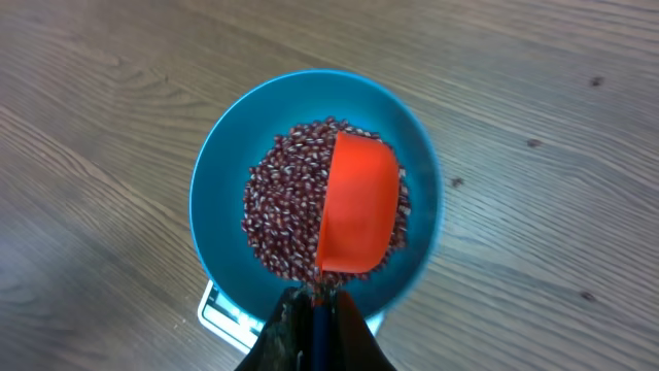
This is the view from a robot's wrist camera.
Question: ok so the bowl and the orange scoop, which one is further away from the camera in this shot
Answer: bowl

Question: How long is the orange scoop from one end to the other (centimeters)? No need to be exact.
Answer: 5

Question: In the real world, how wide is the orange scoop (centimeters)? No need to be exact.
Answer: 3

